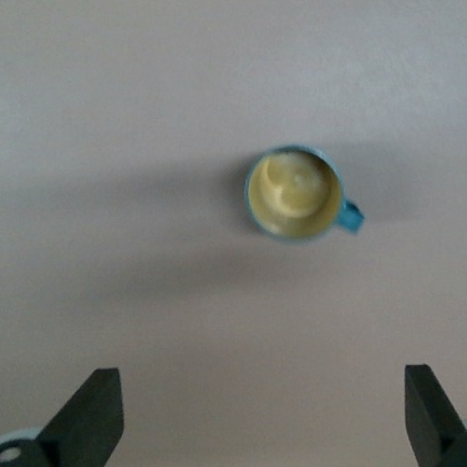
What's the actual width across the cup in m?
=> Roughly 0.096 m.
